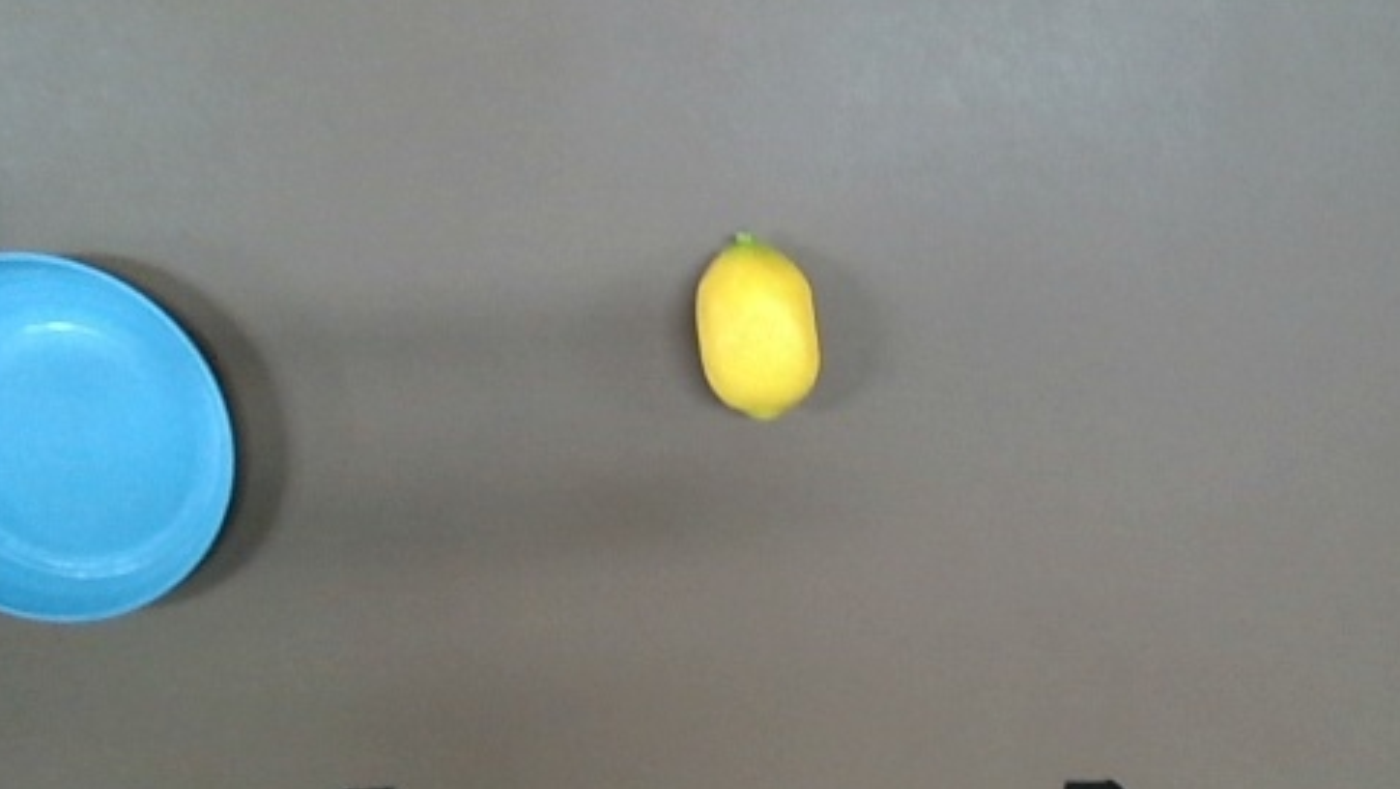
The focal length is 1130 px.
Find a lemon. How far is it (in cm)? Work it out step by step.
Position in the image: (755, 306)
Endpoints: (743, 233), (768, 419)
Size in the image = sqrt((768 - 743)^2 + (419 - 233)^2) = 188 px
Real size ≈ 9.5 cm
Distance from the camera = focal length * real size / size in the image = 1130 * 9.5 / 188 = 57.1 cm
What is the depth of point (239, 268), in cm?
58.9
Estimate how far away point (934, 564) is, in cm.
62.6
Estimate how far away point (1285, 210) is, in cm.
58.6
